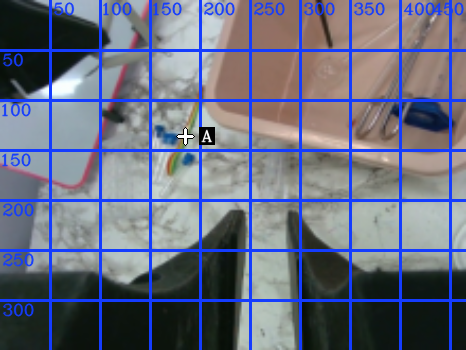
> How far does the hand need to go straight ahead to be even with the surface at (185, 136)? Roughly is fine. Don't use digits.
Two hundred seventy millimetres
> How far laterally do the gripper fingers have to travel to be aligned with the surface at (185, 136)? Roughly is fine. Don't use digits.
Left by one hundred thirty-two millimetres
